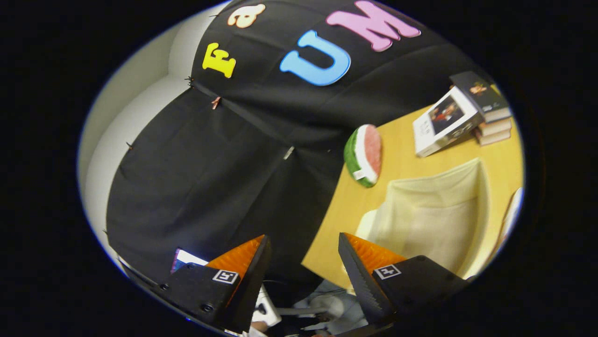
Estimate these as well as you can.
[request] Of point column 434, row 187 and the black cloth wall near column 210, row 164, which sits deeper in the scene?
(1) the black cloth wall near column 210, row 164
(2) point column 434, row 187
[reply] (1) the black cloth wall near column 210, row 164
[request] What's the range from the camera to point column 202, row 199?
(1) 151.5 cm
(2) 105.5 cm
(3) 73.5 cm
(4) 51.2 cm
[reply] (3) 73.5 cm
[request] Depth to point column 213, row 142, please.
(1) 131.0 cm
(2) 208.0 cm
(3) 82.4 cm
(4) 330.4 cm
[reply] (3) 82.4 cm
[request] Please report the distance between the lens and point column 345, row 225.
(1) 52.4 cm
(2) 104.8 cm
[reply] (1) 52.4 cm
[request] I need to know which is nearer the camera, point column 235, row 157 or point column 388, row 262.
(1) point column 235, row 157
(2) point column 388, row 262
[reply] (2) point column 388, row 262
[request] Find the depth of point column 195, row 170.
(1) 293.8 cm
(2) 117.9 cm
(3) 74.7 cm
(4) 186.1 cm
[reply] (3) 74.7 cm
